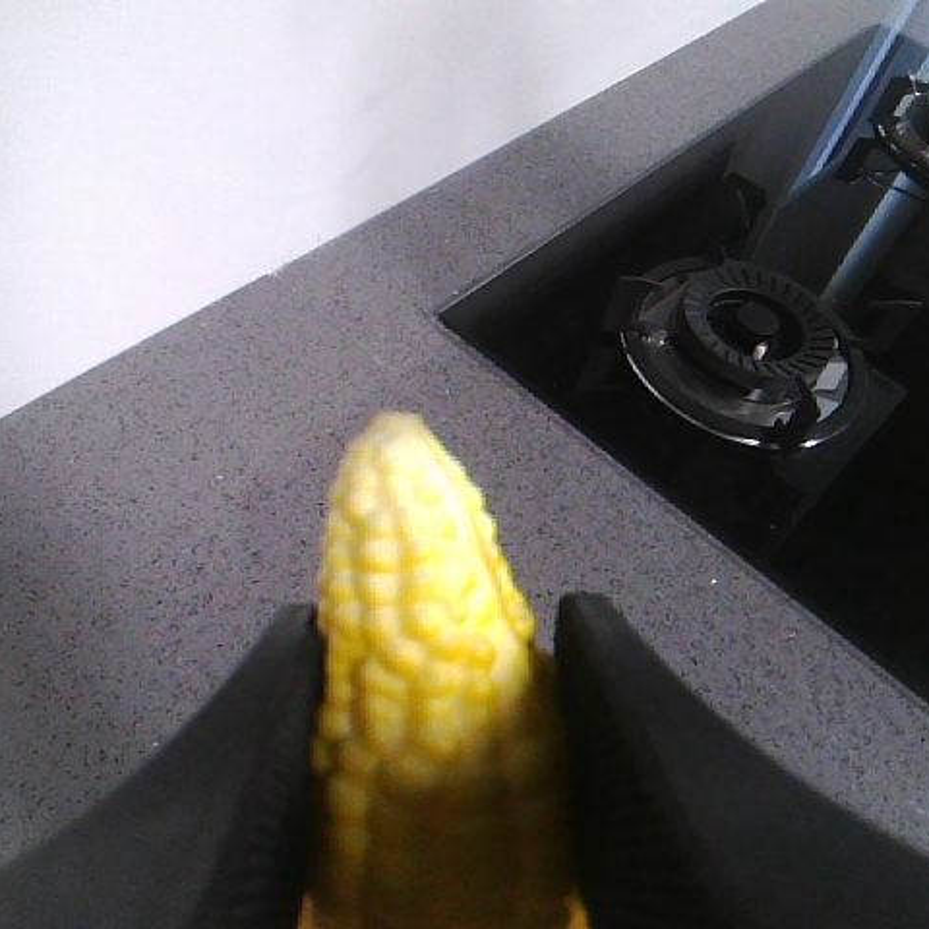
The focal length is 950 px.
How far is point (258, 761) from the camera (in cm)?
7.9
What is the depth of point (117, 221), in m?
0.540
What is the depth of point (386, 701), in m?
0.094
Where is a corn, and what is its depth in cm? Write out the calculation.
Location: (436, 755)
Edge pixels: (326, 670), (552, 670)
Span in the image = 552 - 326 = 226 px
True span ~ 2.4 cm
Depth = focal length * true span / span in the image = 950 * 2.4 / 226 = 10.1 cm
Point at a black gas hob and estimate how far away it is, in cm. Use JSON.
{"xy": [815, 329], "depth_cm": 67.6}
